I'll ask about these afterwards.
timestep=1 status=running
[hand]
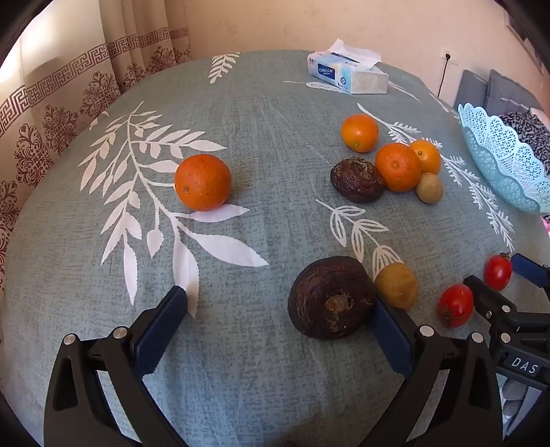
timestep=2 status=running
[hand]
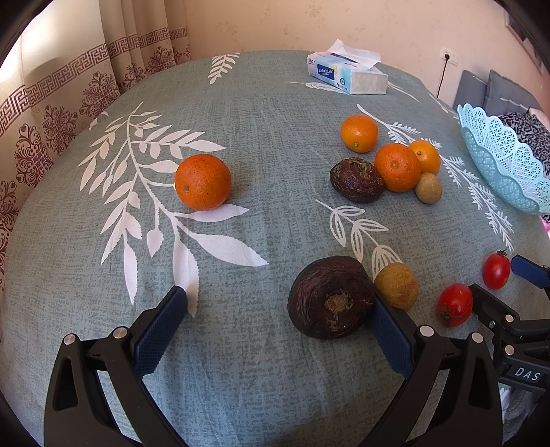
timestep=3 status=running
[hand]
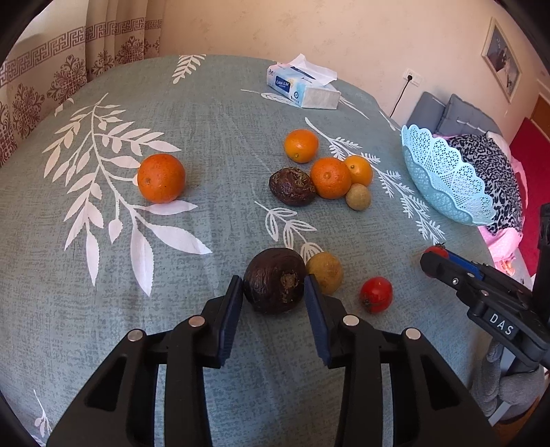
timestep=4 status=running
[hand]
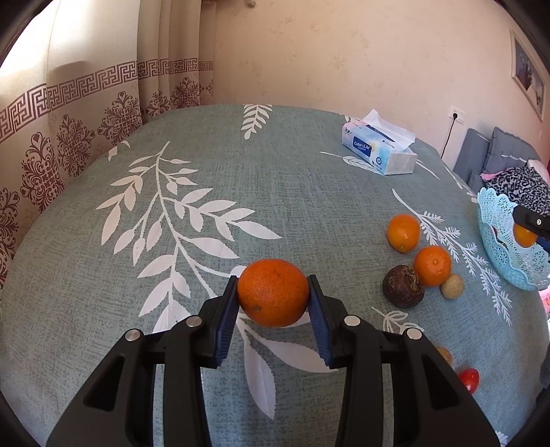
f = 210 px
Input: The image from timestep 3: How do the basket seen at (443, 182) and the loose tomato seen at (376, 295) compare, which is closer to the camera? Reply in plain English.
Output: Between the basket seen at (443, 182) and the loose tomato seen at (376, 295), the one closer to the camera is the loose tomato.
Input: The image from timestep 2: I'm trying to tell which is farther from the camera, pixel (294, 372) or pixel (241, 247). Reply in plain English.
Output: Comparing pixel (241, 247) and pixel (294, 372), the more distant object is pixel (241, 247).
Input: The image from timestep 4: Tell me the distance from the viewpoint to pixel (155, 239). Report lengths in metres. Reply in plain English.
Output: Relative to the camera, pixel (155, 239) sits at a depth of 0.173 meters.
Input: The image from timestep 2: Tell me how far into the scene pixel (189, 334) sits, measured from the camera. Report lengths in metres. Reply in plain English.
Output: Pixel (189, 334) sits 0.097 meters from the camera.
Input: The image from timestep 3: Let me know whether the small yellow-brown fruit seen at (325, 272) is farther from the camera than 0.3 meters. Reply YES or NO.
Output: NO
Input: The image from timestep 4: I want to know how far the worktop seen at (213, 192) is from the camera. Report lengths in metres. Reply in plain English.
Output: The distance from the camera to the worktop seen at (213, 192) is 0.227 meters.
